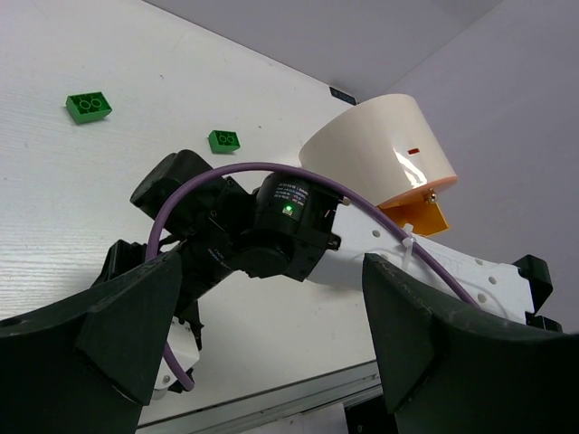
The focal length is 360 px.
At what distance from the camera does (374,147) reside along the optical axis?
566mm

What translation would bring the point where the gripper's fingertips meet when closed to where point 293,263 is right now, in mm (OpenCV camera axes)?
(14, 17, 132)

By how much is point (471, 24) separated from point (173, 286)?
1.01 m

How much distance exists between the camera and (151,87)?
0.59m

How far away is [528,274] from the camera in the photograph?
11.85 inches

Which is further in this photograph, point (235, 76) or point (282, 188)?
point (235, 76)

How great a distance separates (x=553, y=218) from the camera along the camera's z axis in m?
0.71

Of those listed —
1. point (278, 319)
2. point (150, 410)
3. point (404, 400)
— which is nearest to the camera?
point (404, 400)

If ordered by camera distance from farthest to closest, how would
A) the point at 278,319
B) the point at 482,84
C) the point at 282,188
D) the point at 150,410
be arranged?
the point at 482,84 > the point at 278,319 > the point at 150,410 > the point at 282,188

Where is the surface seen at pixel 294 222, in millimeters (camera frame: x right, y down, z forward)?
(9, 2, 266)

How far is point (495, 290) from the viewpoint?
28.3cm

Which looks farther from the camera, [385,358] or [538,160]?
[538,160]

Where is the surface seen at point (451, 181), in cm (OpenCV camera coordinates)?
(28.4, -6.6, 59.3)

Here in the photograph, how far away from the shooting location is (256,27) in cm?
75.7

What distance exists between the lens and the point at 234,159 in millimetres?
648

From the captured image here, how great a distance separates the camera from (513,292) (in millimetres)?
287

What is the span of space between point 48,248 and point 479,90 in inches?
36.22

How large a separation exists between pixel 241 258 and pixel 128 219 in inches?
10.93

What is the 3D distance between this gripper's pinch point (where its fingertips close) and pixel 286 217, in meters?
0.12

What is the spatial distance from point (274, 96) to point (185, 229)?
1.878ft

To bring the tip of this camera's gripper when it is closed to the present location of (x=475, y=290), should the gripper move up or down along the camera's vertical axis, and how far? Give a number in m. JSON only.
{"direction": "down", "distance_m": 0.039}

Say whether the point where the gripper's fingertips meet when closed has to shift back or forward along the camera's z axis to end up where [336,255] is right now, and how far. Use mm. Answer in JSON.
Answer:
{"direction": "forward", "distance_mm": 121}

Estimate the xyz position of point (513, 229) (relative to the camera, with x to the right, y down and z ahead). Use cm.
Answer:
(49.9, 1.9, 76.0)

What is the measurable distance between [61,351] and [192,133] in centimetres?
57.9

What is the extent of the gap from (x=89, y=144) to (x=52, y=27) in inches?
7.72

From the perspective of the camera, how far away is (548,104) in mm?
730

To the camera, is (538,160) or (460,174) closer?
(538,160)
